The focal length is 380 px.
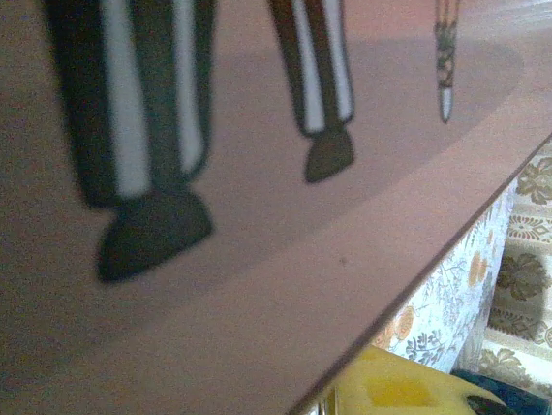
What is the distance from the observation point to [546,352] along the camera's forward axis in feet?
1.66

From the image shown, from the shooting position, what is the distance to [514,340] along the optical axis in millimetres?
532

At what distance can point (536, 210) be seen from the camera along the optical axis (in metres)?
0.54

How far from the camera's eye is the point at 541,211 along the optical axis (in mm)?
539

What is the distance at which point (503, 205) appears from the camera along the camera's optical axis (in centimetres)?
46.6

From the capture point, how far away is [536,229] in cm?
53.8

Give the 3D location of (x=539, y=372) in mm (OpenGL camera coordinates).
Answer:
(361, -226, -508)

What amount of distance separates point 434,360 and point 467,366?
5.77 inches

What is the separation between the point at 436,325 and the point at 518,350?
29.2 centimetres

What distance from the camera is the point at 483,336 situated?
19.92 inches

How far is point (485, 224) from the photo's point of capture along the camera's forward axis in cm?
41.4

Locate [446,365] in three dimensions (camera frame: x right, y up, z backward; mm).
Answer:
(178, -164, -387)

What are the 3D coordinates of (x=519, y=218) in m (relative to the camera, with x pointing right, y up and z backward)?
(0.360, -0.017, -0.555)

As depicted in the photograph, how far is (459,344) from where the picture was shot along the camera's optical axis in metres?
0.41
